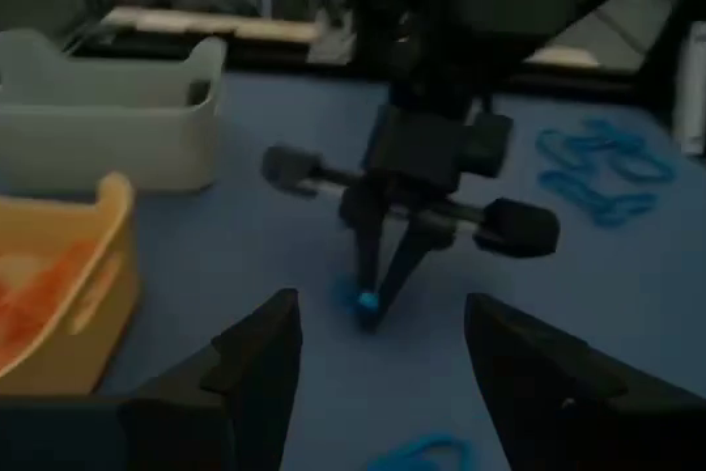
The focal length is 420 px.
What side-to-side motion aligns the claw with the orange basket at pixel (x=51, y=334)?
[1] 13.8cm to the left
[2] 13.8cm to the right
[1]
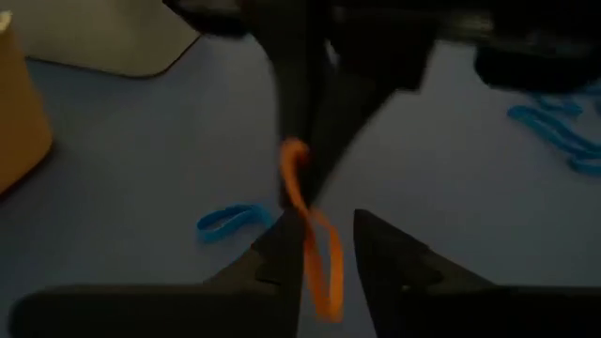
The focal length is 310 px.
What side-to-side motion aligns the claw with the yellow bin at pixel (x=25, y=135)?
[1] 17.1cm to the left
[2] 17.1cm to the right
[1]
